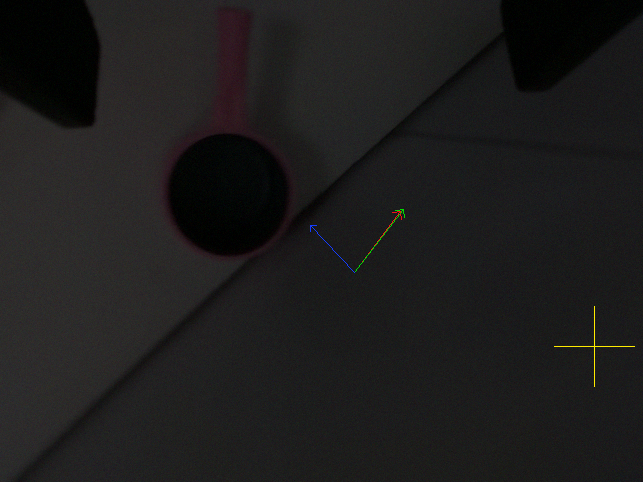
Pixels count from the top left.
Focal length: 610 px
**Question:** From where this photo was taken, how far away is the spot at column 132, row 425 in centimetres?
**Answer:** around 40.1 centimetres

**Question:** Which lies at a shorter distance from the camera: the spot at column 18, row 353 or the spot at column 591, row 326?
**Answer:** the spot at column 591, row 326

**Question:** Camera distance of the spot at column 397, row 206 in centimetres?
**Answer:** around 37.6 centimetres

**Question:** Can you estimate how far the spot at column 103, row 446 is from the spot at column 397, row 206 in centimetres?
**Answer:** around 25.0 centimetres

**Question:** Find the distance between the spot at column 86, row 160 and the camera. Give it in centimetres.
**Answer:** around 42.6 centimetres

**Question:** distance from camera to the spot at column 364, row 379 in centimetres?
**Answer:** around 26.7 centimetres

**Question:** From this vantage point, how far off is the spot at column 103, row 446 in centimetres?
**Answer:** around 40.8 centimetres

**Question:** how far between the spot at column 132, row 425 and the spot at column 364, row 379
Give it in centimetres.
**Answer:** around 20.3 centimetres

